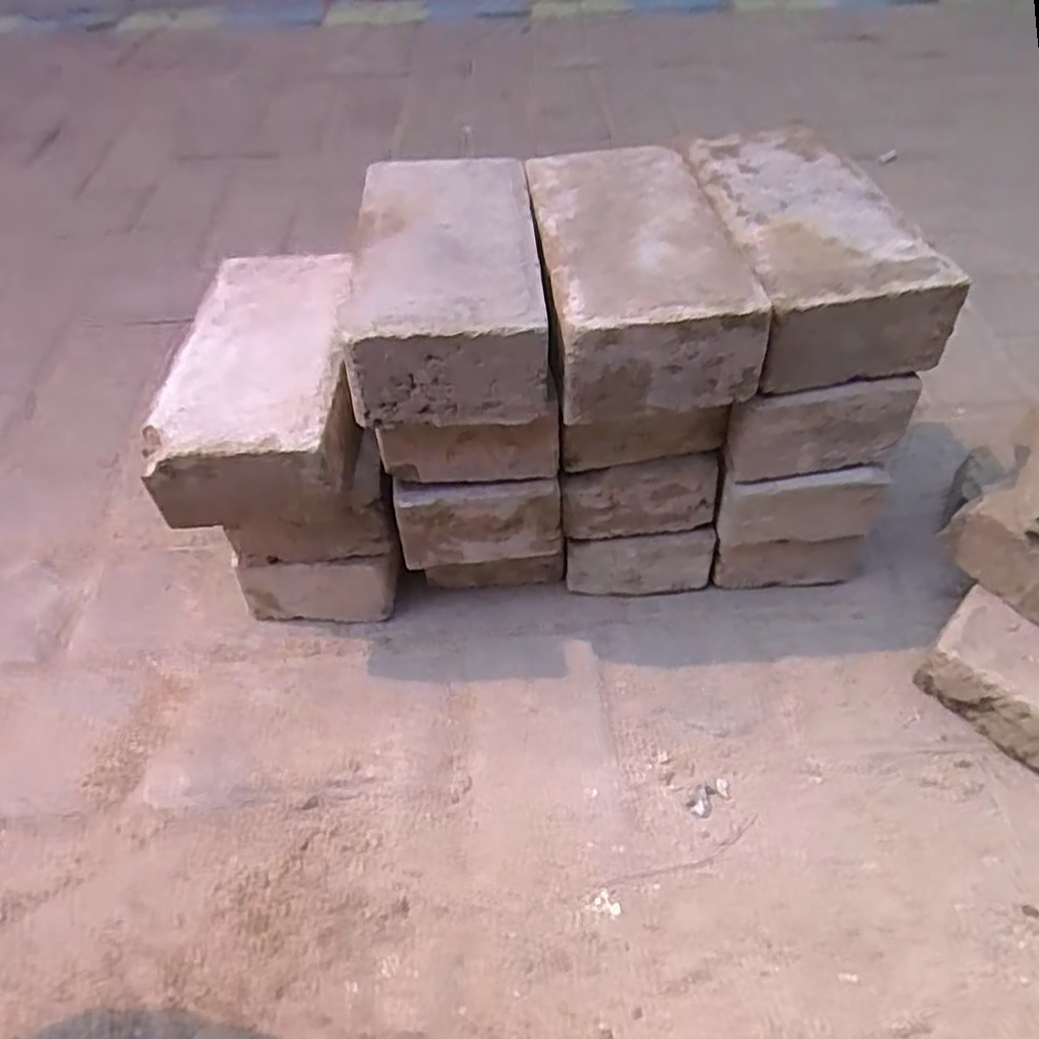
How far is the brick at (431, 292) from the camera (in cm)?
46.1
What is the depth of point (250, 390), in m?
0.458
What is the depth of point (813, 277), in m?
0.446
